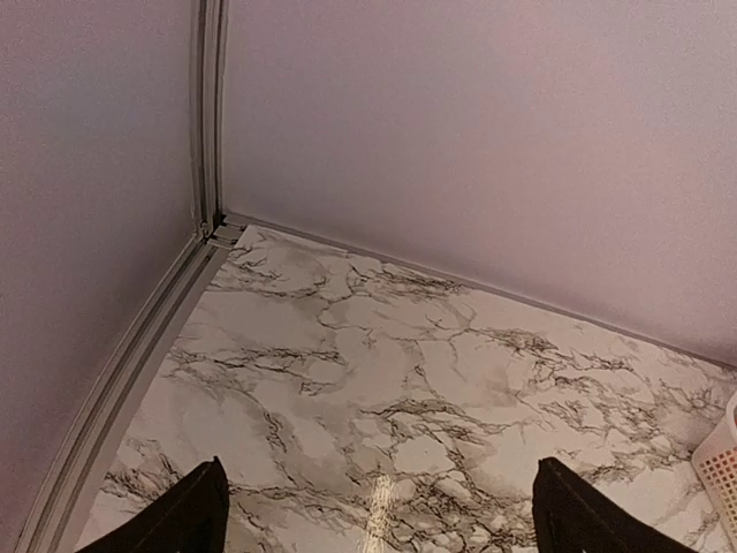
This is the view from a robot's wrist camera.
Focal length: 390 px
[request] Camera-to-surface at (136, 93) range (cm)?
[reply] 29.2 centimeters
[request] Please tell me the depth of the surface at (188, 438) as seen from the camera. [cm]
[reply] 29.7 centimeters
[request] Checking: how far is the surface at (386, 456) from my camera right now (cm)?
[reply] 33.0 centimeters
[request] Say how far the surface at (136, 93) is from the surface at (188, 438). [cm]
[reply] 32.3 centimeters
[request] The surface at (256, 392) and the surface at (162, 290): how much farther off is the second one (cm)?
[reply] 6.4 centimeters
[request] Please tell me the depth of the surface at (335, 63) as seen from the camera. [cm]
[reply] 36.7 centimeters
